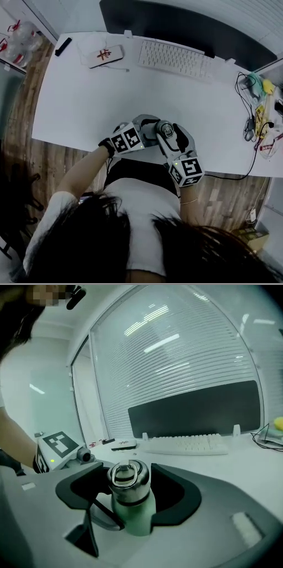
Prompt: Need depth of the lid at pixel [127, 477] from the camera. In centimetres, please. Reply in plain English.
Response: In this image, the depth of the lid at pixel [127, 477] is roughly 7.7 cm.

Prompt: Tell which is farther away: pixel [93, 443] or pixel [81, 458]. Reply in plain English.
Response: Comparing pixel [81, 458] and pixel [93, 443], the more distant object is pixel [93, 443].

Prompt: Work out how far pixel [181, 462] is from the camera's viewpoint. In centimetres, please. Reply in plain English.
Response: The distance from the camera to pixel [181, 462] is 27.9 cm.

Prompt: Pixel [139, 390]: how much farther than pixel [181, 354], in centimetres? Reply in plain English.
Response: Taking pixel [181, 354] as the reference, pixel [139, 390] is farther away by 19.0 cm.

Prompt: Quick one: depth of pixel [95, 361], in centimetres? Reply in plain English.
Response: Looking through the camera, pixel [95, 361] is about 69.6 cm away.

